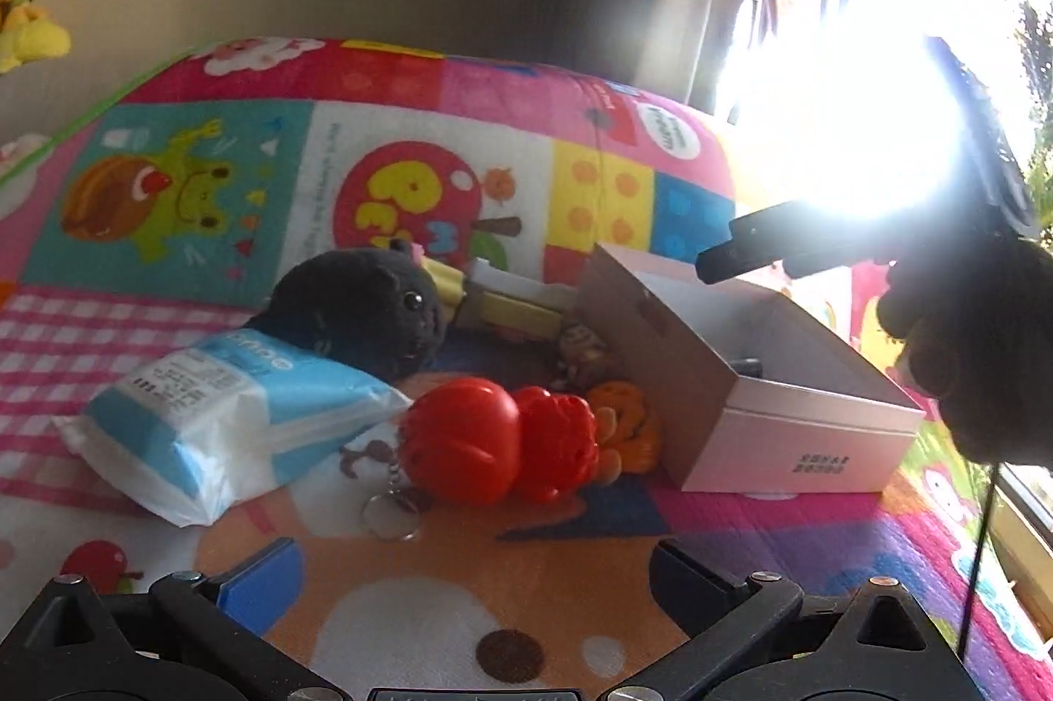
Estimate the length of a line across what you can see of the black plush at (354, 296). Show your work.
Physical size ≈ 8.2 cm
Edge pixels: (289, 271), (444, 332)
Size in the image = √((444 - 289)² + (332 - 271)²) = 167 px
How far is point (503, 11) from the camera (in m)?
1.00
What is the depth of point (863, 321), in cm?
52.9
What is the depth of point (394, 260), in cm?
24.9
